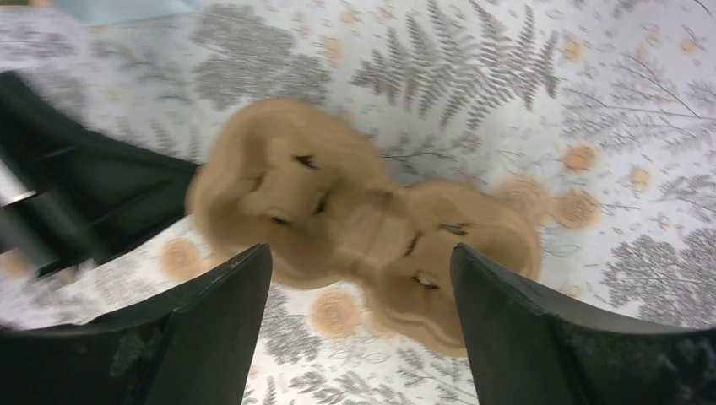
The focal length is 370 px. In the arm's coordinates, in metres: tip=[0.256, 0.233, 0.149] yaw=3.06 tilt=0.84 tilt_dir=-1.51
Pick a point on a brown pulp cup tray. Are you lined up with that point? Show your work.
Brown pulp cup tray: at (294, 190)
Spot straight below the gripper: (385, 225)
Offset right in the picture: about -0.061 m
Offset up in the picture: about 0.026 m
Picture right, in the arm's axes = (cos(yaw), sin(yaw)) = (cos(3.06), sin(3.06)) = (-0.997, 0.082)
Picture up, in the arm's axes = (-sin(yaw), cos(yaw)) = (-0.082, -0.997)
Move = offset right * picture right + offset up * picture up = -0.061 * (-0.997, 0.082) + 0.026 * (-0.082, -0.997) = (0.059, -0.031) m
Goal = tip + move = (0.256, 0.233) + (0.059, -0.031) = (0.315, 0.202) m
Length of the move = sqrt(0.059^2 + (-0.031)^2) = 0.067 m
Lined up (within 0.02 m)? 0.067 >= 0.02, so no
